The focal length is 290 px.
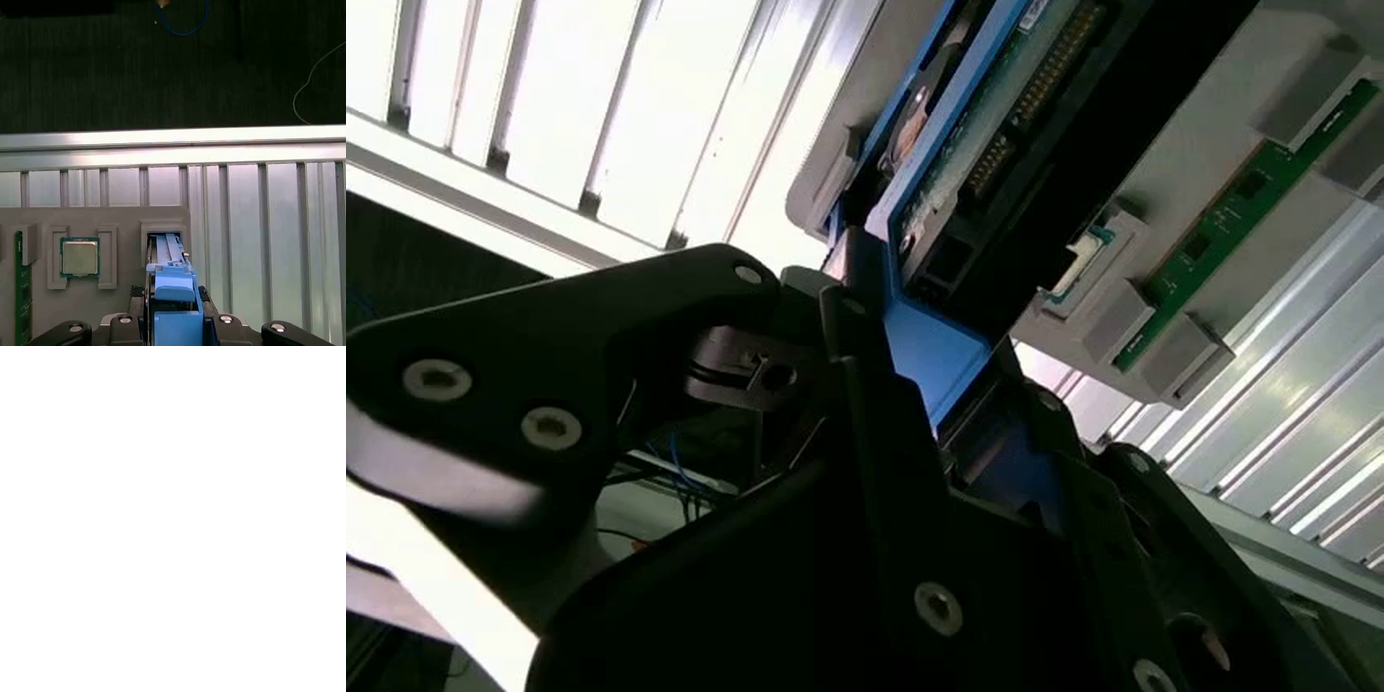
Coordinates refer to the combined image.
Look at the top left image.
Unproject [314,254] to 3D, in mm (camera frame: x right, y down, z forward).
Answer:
(143, 83, 296)

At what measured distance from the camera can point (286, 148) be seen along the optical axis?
11.70 inches

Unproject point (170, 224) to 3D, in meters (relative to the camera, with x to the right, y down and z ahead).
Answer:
(-0.003, 0.047, 0.262)

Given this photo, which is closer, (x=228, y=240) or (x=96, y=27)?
(x=228, y=240)

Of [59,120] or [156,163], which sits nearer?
[156,163]

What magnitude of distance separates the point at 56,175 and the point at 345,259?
30.4 centimetres

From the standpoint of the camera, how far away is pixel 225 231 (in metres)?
0.289

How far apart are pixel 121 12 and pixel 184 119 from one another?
0.486 meters

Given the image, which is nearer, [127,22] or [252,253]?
[252,253]

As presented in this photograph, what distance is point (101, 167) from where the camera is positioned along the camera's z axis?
0.278 meters

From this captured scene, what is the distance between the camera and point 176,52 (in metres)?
1.116

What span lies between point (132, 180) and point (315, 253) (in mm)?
199

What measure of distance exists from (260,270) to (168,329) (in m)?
0.200

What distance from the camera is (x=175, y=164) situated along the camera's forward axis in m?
0.287

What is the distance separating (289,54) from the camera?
3.835ft

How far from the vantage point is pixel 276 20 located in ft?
3.834

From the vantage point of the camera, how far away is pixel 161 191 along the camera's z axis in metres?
0.284
